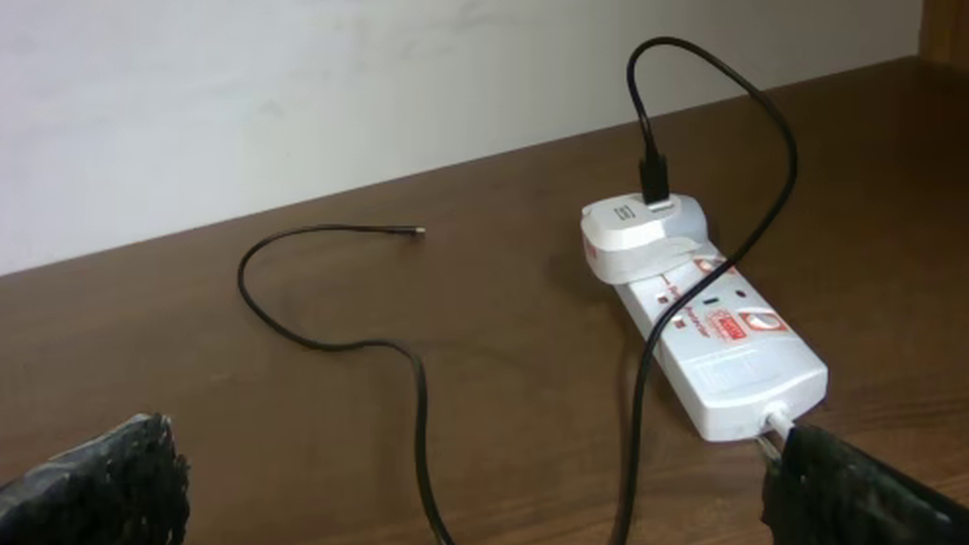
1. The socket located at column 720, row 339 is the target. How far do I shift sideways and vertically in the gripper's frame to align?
To center the socket located at column 720, row 339 on the tool axis, the gripper moves 11.8 cm right and 11.3 cm down.
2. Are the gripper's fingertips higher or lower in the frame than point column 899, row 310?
The gripper's fingertips are lower in the frame.
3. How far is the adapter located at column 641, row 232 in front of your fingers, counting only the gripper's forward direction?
25.2 cm along the approach axis.
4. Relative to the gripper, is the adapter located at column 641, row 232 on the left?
no
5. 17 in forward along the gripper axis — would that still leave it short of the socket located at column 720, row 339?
no
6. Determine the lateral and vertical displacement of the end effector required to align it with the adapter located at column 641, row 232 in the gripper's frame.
The gripper should go 8.9 cm right and 8.4 cm down.
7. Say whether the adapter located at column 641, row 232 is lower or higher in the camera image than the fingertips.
In the camera image, the adapter located at column 641, row 232 appears higher than the fingertips.
